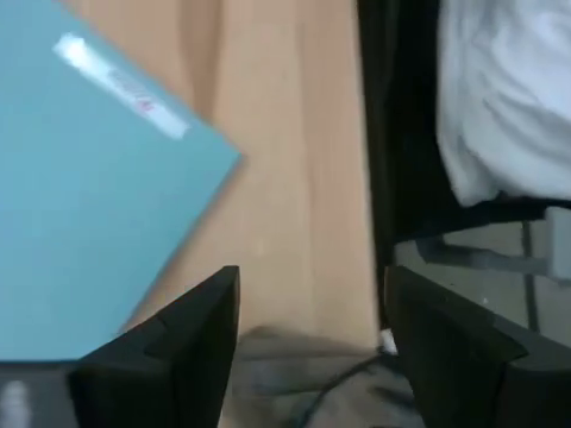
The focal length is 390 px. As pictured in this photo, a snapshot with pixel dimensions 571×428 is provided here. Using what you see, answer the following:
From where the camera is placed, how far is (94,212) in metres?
0.202

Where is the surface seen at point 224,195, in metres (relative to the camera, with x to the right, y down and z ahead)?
(-0.038, -0.012, 0.241)

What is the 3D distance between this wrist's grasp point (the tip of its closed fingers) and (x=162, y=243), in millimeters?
135

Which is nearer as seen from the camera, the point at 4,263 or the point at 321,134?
the point at 4,263

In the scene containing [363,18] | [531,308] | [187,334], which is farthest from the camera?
[531,308]

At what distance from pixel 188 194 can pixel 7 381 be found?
0.197m

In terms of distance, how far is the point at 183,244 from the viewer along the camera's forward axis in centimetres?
22.7

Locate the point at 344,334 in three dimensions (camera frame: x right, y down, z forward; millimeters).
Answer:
(42, 87, 277)

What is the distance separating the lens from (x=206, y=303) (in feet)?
0.255

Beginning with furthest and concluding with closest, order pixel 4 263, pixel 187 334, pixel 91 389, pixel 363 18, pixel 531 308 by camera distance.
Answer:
pixel 531 308
pixel 363 18
pixel 4 263
pixel 187 334
pixel 91 389

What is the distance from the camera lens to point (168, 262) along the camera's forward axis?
22.0cm

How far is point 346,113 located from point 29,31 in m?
0.200

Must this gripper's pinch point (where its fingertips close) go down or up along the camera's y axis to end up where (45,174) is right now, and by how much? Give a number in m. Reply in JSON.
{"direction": "up", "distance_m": 0.040}

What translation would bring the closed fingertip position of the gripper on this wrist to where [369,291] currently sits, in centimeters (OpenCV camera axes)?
(5.4, 3.9, 18.0)

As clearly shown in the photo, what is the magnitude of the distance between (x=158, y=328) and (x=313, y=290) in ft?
0.678

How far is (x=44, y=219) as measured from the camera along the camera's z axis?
0.627 ft

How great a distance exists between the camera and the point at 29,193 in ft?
0.619

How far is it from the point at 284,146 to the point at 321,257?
3.18 inches

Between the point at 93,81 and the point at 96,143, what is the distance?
0.033 metres

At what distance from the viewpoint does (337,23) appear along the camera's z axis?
0.948 feet

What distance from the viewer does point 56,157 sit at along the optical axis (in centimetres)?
19.5

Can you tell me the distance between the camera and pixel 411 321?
0.292 feet

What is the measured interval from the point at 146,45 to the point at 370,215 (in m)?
0.191

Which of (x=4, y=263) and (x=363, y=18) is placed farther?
(x=363, y=18)

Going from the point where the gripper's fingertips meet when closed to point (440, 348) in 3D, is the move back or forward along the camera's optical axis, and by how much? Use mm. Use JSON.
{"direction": "back", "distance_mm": 33}

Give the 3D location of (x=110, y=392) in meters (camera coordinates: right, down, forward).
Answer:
(-0.017, 0.018, 0.038)

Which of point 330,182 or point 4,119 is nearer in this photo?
point 4,119
